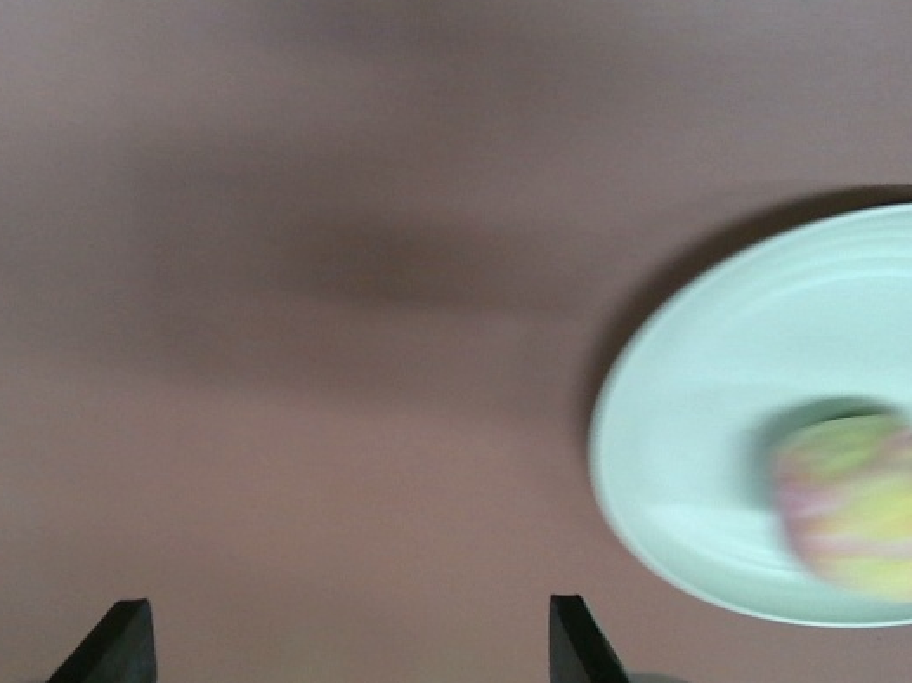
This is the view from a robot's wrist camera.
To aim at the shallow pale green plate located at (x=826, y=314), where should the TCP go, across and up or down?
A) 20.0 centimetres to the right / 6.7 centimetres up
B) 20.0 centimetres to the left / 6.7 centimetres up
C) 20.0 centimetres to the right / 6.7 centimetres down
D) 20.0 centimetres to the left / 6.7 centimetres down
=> A) 20.0 centimetres to the right / 6.7 centimetres up
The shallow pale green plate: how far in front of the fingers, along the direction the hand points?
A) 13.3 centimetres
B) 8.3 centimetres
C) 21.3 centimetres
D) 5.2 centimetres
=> A) 13.3 centimetres
